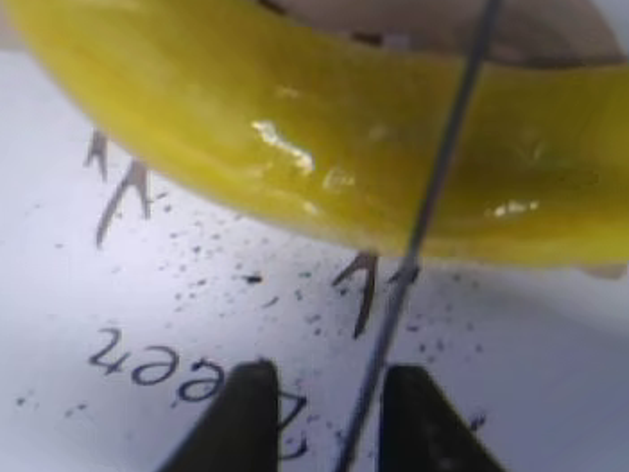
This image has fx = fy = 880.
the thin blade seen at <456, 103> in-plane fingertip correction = Right by 19 millimeters and up by 39 millimeters
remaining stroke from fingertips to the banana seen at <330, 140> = 29 millimeters
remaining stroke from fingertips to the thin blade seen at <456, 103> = 33 millimeters
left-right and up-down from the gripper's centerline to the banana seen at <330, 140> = Left by 0 millimeters and up by 34 millimeters
